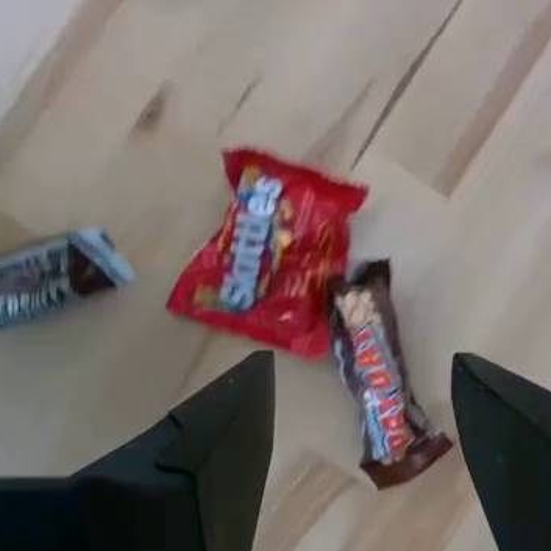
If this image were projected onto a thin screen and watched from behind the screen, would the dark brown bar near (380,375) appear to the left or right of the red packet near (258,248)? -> left
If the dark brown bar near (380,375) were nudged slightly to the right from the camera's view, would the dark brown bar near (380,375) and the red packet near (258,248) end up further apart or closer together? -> further apart
